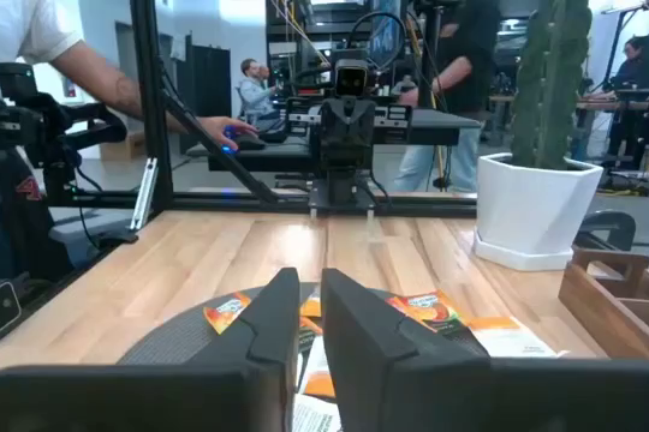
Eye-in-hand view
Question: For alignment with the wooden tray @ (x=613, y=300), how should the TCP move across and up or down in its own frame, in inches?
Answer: 12.1 right, 5.7 down

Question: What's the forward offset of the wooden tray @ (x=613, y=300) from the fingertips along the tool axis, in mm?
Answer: 218

